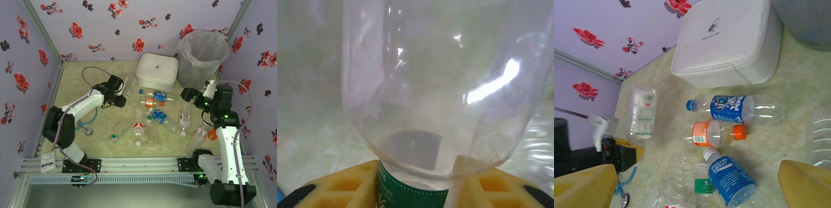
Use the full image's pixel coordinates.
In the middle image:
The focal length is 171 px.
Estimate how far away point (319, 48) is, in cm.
17.2
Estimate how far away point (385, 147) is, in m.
0.175
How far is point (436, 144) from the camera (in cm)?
18.0
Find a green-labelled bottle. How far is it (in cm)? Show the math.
Pixel: (424, 86)
Endpoints: (342, 104), (537, 104)
Apparent size = 537 - 342 = 195 px
Real size ≈ 21.0 cm
Distance from the camera = focal length × real size / apparent size = 171 × 21.0 / 195 = 18.4 cm
